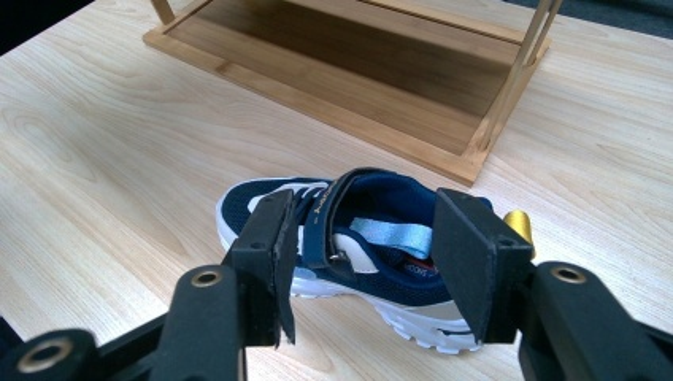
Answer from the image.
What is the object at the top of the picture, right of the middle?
It is a wooden rack or stand with a flat panel and slim legs.
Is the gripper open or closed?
The gripper is open, with its two fingers spread apart.
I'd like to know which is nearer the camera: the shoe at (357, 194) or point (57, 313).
shoe at (357, 194)
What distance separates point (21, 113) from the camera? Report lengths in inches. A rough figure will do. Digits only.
17
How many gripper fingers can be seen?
Two
